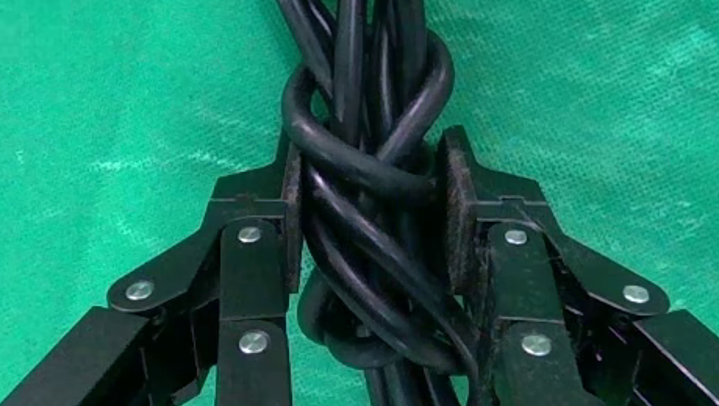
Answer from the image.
camera depth of the surface at (x=350, y=16) (mm): 137
distance camera to the surface at (x=180, y=113) (mm): 159
the surface at (x=253, y=61) depth estimate (mm): 155
